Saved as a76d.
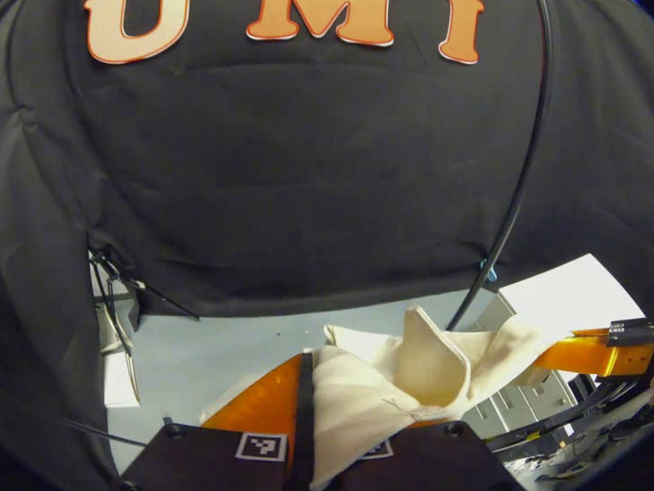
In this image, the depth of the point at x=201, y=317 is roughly 1.01 metres.
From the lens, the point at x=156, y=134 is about 0.55 metres away.
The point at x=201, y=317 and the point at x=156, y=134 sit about 0.78 metres from each other.
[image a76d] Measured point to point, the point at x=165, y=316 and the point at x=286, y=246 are 0.62 metres apart.
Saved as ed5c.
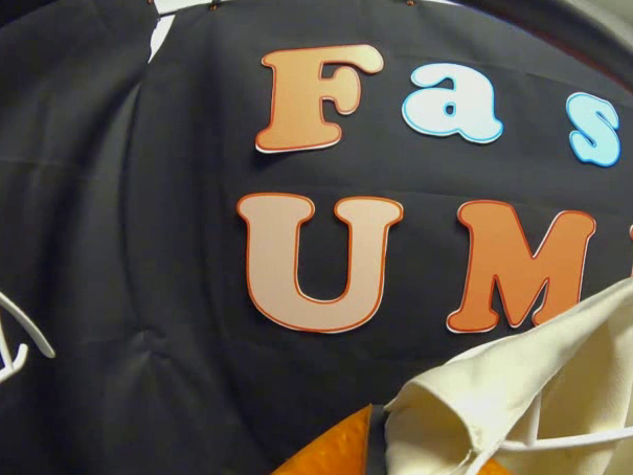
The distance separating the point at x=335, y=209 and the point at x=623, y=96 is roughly 0.85 metres.
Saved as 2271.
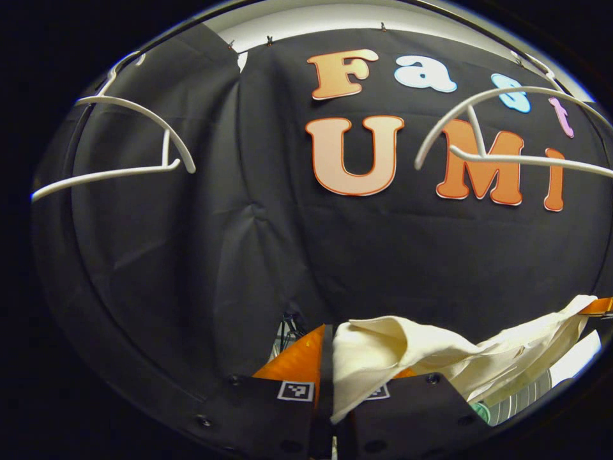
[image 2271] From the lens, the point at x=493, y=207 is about 0.47 metres away.
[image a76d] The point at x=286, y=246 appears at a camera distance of 0.92 metres.
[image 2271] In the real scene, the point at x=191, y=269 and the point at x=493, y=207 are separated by 1.02 metres, point to point.
